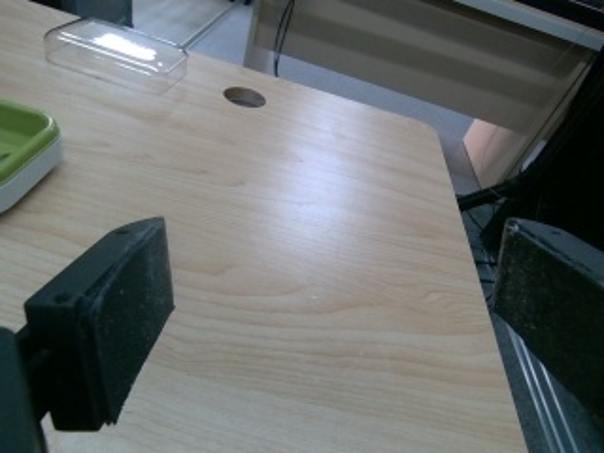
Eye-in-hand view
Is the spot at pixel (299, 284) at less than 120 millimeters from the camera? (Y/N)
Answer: N
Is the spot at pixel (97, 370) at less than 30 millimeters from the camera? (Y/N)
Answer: N
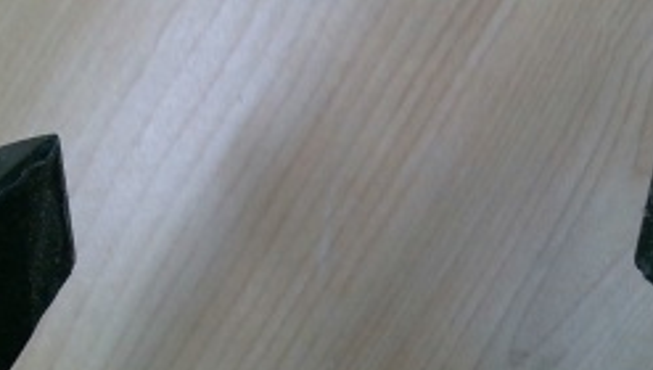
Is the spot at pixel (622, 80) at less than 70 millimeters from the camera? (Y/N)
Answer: N
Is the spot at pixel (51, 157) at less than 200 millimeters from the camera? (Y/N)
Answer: Y
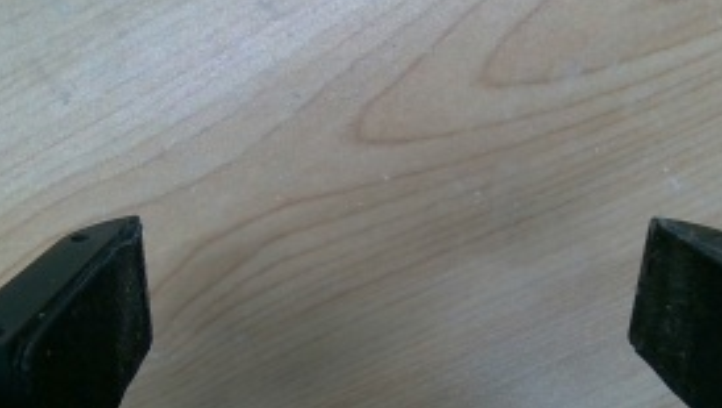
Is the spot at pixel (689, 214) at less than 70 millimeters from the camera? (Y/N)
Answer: N
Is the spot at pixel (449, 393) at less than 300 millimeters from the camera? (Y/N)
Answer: Y
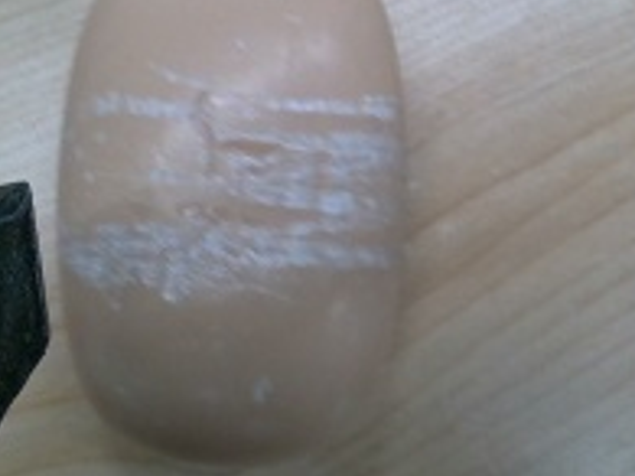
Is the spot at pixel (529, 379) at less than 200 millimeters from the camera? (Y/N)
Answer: Y
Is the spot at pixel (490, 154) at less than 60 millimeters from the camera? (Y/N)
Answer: N
